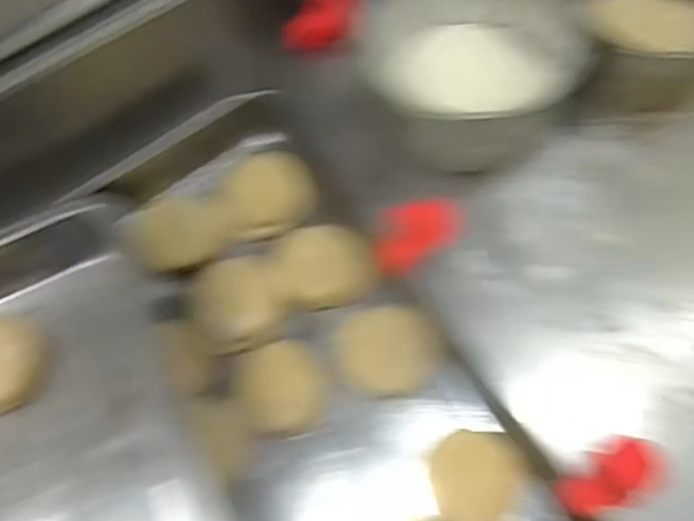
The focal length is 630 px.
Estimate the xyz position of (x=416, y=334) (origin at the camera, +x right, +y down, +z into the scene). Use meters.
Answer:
(0.049, 0.052, 0.445)

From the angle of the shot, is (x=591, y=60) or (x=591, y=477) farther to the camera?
(x=591, y=60)

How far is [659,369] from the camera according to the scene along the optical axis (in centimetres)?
43.7

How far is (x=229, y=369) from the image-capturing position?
1.510ft

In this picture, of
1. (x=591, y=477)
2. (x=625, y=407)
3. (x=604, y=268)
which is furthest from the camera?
(x=604, y=268)

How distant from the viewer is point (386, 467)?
1.383 ft

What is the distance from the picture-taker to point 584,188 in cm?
50.3

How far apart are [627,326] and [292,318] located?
0.240 m

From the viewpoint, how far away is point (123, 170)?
1.633 ft

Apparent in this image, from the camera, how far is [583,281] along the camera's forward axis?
47.7cm

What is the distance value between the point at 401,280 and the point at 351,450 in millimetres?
122

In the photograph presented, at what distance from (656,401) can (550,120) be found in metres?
0.229

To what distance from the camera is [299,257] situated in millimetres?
478

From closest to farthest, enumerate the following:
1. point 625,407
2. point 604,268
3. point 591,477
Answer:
point 591,477
point 625,407
point 604,268

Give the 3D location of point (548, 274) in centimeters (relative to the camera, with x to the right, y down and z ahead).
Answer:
(15.2, 1.1, 48.2)

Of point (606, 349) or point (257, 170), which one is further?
point (257, 170)

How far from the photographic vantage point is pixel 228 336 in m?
0.463

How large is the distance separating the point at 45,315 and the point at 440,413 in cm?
28.6

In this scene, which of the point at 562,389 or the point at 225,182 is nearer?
the point at 562,389

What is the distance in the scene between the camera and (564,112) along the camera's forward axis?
1.697 ft

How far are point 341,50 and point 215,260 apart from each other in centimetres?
21.6

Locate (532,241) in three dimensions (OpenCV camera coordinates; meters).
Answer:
(0.143, -0.015, 0.494)

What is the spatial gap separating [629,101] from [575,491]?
31.2 centimetres
